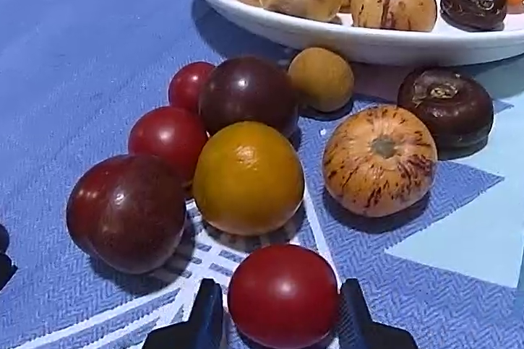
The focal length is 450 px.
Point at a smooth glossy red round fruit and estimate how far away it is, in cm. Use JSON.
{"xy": [280, 295], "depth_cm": 11.4}
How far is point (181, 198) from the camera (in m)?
0.141
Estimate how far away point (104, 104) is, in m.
0.214
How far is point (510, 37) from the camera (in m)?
0.170
